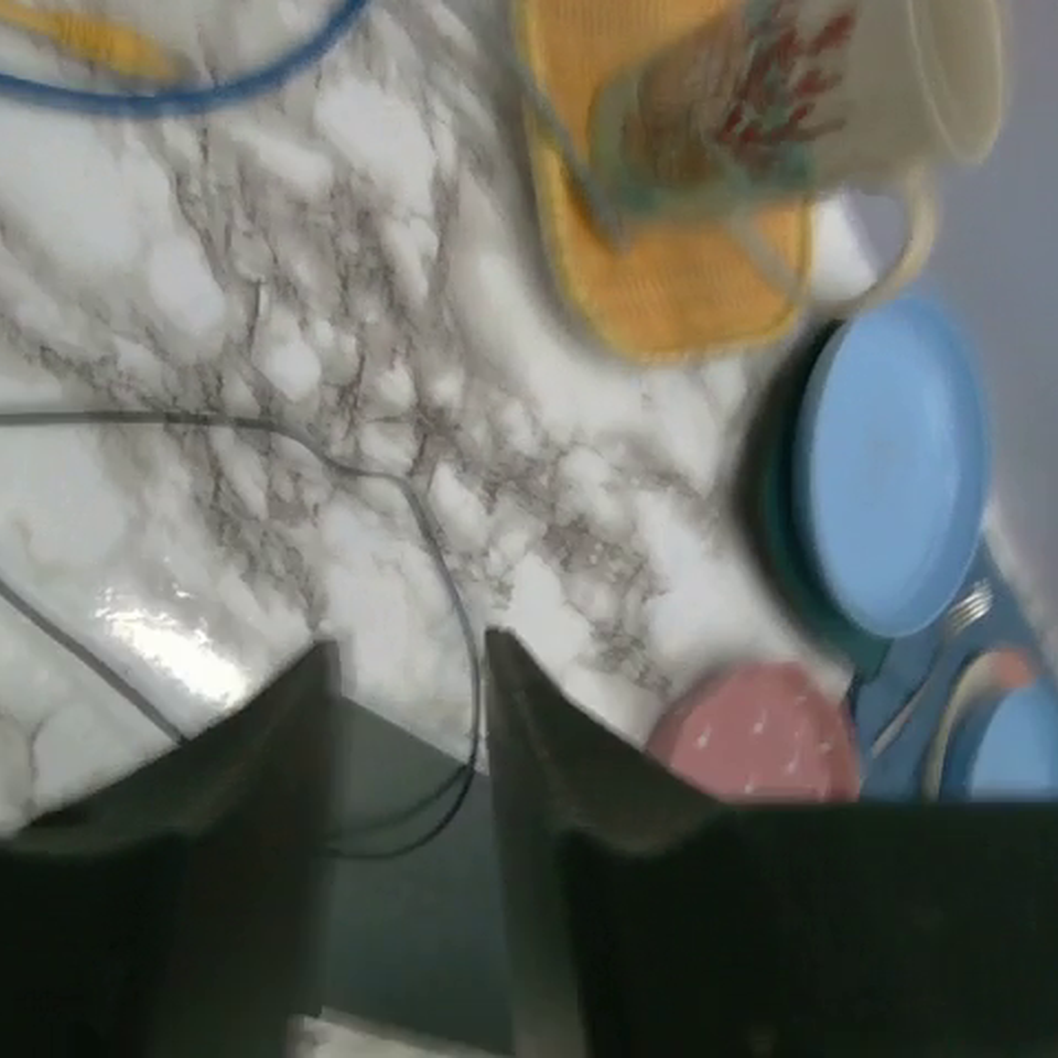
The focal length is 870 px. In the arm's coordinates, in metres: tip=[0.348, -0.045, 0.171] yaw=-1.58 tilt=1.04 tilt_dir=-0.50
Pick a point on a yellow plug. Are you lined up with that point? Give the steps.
Yellow plug: at (91, 38)
Going straight down, the gripper lands at: (114, 598)
Gap right in the image ≈ -0.009 m
Gap up in the image ≈ 0.171 m
Image right, in the arm's axes = (cos(yaw), sin(yaw)) = (cos(-1.58), sin(-1.58)) = (-0.009, -1.000)
Image up, in the arm's axes = (-sin(yaw), cos(yaw)) = (1.000, -0.009)
Move = gap right × image right + gap up × image up = -0.009 × (-0.009, -1.000) + 0.171 × (1.000, -0.009) = (0.171, 0.007) m
Goal = tip + move = (0.348, -0.045) + (0.171, 0.007) = (0.519, -0.038) m
Distance to move = √(0.171² + 0.007²) = 0.171 m
Lined up (within 0.02 m)? 0.171 ≥ 0.02, so no
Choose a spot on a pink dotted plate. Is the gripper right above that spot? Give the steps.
Pink dotted plate: at (757, 737)
Going straight down, the gripper lands at: (114, 598)
Gap right in the image ≈ 0.337 m
Gap up in the image ≈ -0.092 m
Image right, in the arm's axes = (cos(yaw), sin(yaw)) = (cos(-1.58), sin(-1.58)) = (-0.009, -1.000)
Image up, in the arm's axes = (-sin(yaw), cos(yaw)) = (1.000, -0.009)
Move = gap right × image right + gap up × image up = 0.337 × (-0.009, -1.000) + (-0.092) × (1.000, -0.009) = (-0.095, -0.336) m
Goal = tip + move = (0.348, -0.045) + (-0.095, -0.336) = (0.253, -0.381) m
Distance to move = √((-0.095)² + (-0.336)²) = 0.349 m
Lined up (within 0.02 m)? 0.349 ≥ 0.02, so no
